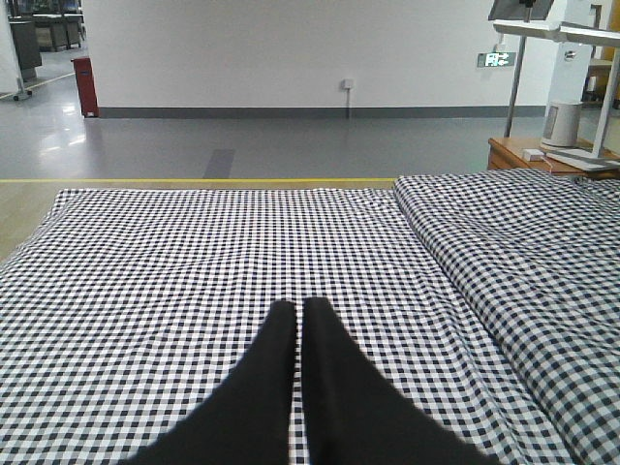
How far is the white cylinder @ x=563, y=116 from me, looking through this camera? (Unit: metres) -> ~1.863 m
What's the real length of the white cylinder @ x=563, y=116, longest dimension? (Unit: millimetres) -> ~175 mm
